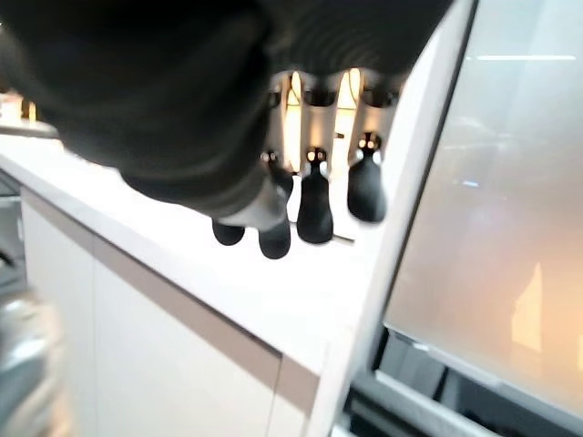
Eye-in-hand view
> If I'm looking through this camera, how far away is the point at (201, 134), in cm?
6.0cm
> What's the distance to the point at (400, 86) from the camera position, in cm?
9.3cm
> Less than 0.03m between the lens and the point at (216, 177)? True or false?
false
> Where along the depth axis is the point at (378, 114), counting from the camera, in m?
0.115m
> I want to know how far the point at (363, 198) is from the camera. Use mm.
123mm
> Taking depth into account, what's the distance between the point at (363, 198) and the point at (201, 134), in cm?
8.2cm
